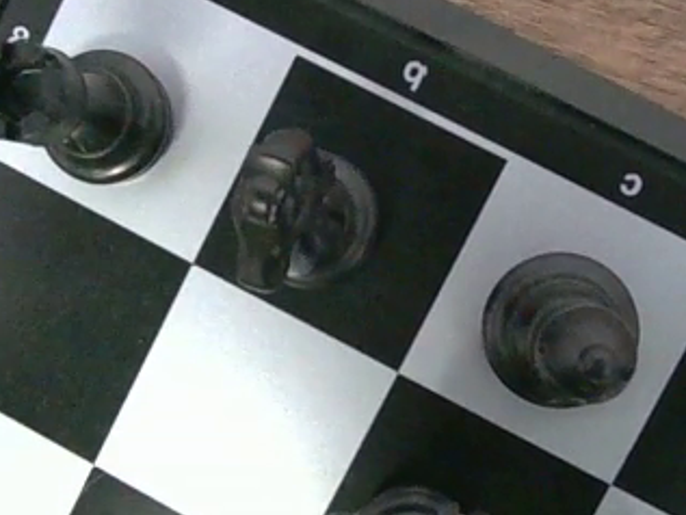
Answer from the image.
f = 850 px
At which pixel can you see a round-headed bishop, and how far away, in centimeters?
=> x=563, y=327, 7.9 centimetres
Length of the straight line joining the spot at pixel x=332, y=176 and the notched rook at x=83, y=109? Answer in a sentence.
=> My estimate is 2.9 centimetres.
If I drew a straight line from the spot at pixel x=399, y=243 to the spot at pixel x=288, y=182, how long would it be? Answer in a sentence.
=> They're about 3.1 centimetres apart.
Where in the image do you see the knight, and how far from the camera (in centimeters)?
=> x=299, y=204, 8.7 centimetres
